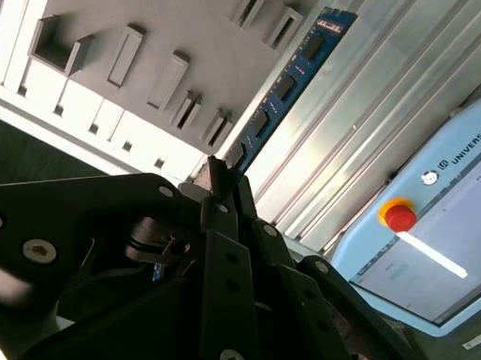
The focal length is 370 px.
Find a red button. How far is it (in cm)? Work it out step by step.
Pixel: (400, 219)
Endpoints: (389, 208), (409, 228)
Apparent size = sqrt((409 - 389)^2 + (228 - 208)^2) = 28 px
Physical size: about 2.9 cm
Distance = focal length * physical size / apparent size = 370 * 2.9 / 28 = 38.3 cm
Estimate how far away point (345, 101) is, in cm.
37.6
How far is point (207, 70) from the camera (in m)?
0.36
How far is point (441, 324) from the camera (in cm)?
49.8
